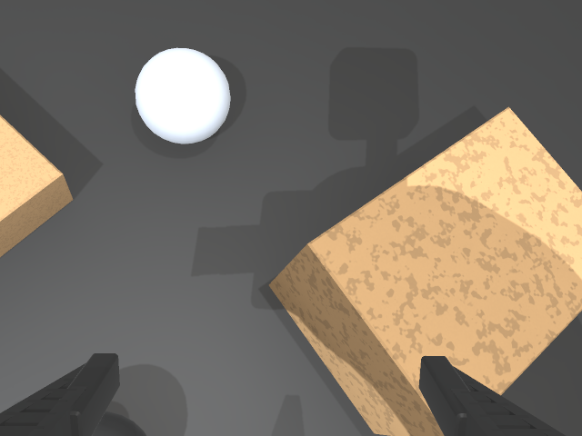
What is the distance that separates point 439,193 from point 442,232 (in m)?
0.02

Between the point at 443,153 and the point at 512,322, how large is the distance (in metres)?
0.07

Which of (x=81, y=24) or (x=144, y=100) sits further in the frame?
(x=81, y=24)

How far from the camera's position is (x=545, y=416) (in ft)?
0.79

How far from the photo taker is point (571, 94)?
1.060 ft

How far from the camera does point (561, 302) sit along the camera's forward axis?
0.610 feet

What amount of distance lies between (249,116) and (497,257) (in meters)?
0.14

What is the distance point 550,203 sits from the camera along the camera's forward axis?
202 millimetres

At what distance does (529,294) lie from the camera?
0.603ft

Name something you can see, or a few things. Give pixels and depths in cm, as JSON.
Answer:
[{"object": "box", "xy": [451, 274], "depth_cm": 17.8}, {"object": "ball", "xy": [182, 95], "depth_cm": 20.5}]

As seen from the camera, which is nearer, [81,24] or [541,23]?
[81,24]

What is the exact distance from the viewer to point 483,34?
0.32 meters

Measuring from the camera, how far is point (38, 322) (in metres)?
0.20

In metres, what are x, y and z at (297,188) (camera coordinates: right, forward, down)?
(0.003, 0.249, -0.015)

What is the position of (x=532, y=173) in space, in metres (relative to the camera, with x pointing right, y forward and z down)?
(0.099, 0.205, -0.019)

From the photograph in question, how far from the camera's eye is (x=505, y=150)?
20.5cm

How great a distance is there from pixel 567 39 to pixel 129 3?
287mm
